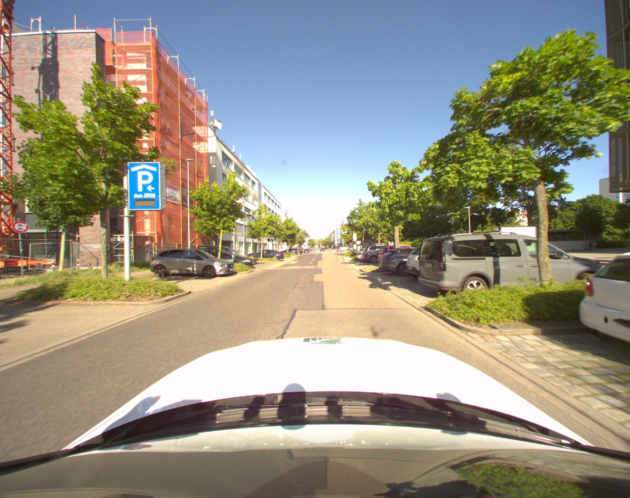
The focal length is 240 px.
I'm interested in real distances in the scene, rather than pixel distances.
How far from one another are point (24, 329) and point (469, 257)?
33.4 feet

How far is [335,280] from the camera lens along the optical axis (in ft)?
34.9

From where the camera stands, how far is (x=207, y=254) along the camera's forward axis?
44.8ft

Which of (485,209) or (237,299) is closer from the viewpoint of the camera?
(237,299)

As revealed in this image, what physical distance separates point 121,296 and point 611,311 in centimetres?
1056

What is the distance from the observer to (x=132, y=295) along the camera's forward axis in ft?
23.7

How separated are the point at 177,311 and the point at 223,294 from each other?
200 centimetres

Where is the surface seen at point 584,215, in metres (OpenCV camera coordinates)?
(30.84, -3.65, 27.39)

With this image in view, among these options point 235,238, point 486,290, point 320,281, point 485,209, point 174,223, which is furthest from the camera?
point 235,238

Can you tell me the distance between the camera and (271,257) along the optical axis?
27555 millimetres

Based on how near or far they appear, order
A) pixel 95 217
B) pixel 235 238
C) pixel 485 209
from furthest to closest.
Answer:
pixel 235 238
pixel 485 209
pixel 95 217

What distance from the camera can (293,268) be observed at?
56.0 ft

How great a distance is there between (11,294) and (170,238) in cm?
1772

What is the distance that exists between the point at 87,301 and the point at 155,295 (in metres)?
1.61

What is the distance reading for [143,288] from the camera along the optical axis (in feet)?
24.3

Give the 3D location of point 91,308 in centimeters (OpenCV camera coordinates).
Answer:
(-602, 159, 622)

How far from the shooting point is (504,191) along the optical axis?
6.85 m

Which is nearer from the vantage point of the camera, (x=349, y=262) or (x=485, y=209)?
(x=349, y=262)

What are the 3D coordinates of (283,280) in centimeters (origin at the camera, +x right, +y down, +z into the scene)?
(-173, 151, 1118)

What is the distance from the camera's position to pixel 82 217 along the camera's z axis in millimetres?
10936

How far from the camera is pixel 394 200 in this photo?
528 inches

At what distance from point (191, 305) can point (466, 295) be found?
22.5ft

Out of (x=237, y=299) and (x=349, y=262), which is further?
(x=349, y=262)
